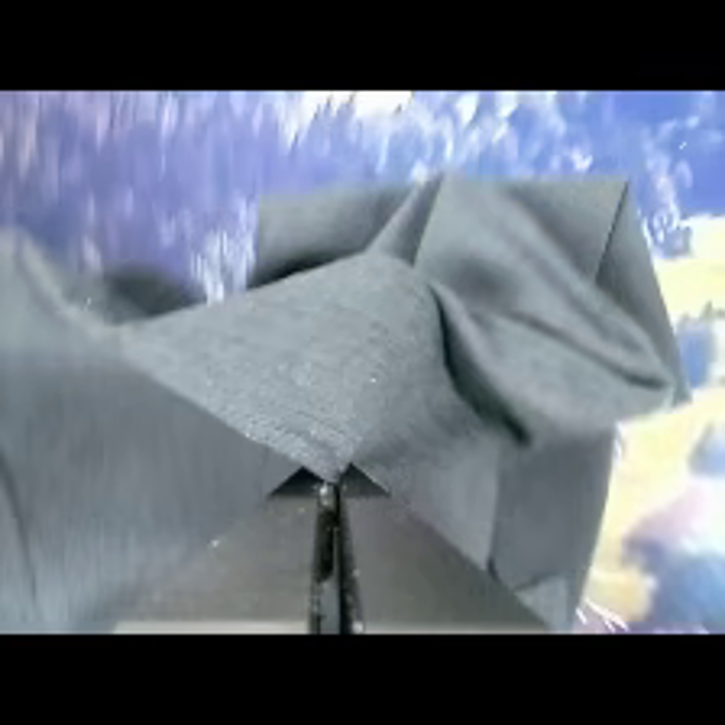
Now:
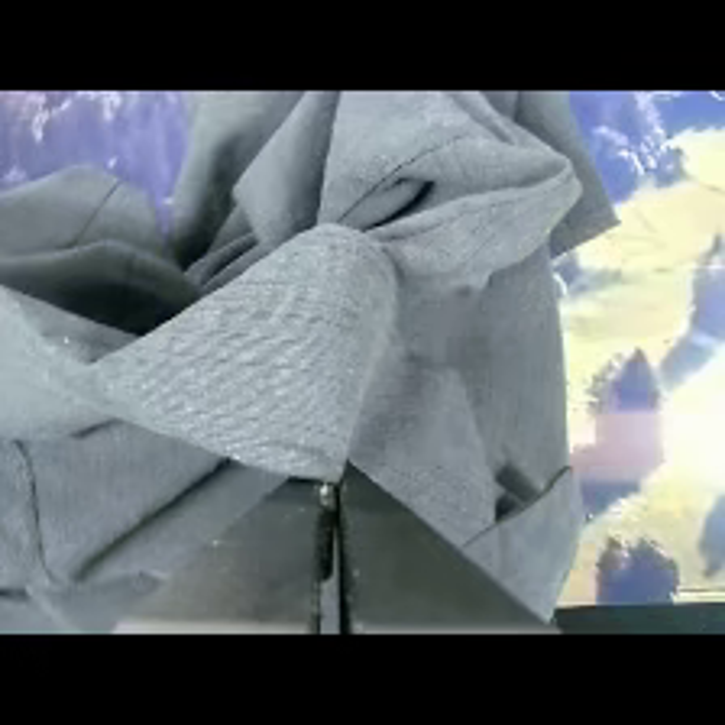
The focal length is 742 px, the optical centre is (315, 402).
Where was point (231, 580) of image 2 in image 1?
on the gripper
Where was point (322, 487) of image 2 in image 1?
moved
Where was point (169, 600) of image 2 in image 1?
on the gripper
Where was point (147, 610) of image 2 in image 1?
on the gripper
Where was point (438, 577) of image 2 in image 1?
on the gripper
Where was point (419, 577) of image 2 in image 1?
on the gripper
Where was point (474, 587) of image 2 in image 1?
on the gripper
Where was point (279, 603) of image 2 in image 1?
on the gripper
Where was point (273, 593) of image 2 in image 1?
on the gripper
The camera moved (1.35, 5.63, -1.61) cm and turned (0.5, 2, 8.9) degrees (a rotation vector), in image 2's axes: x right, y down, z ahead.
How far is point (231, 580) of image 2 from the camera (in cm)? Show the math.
In image 1: it moves with the camera, so can't triangulate
Depth ≈ 10.6 cm
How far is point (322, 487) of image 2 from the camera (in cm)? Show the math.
In image 1: it moved, so can't triangulate
Depth ≈ 14.2 cm
